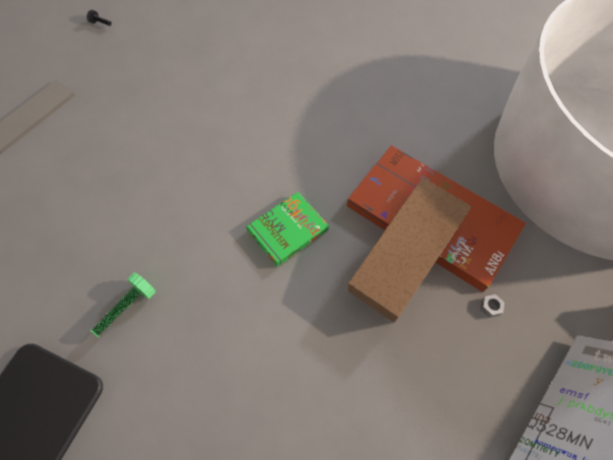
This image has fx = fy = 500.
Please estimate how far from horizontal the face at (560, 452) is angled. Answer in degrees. About 52°
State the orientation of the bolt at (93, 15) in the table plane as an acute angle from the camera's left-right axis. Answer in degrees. About 26°
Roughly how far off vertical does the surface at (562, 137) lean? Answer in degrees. About 1°
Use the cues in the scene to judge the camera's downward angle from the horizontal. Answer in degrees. About 63°
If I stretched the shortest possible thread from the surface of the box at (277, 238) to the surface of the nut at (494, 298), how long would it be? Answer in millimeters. About 143mm
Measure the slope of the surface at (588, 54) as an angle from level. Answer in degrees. About 84°
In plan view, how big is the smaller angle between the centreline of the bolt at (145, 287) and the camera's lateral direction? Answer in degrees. About 53°
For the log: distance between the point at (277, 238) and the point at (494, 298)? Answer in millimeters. About 188mm
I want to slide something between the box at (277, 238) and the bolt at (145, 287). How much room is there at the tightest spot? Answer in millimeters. About 94mm
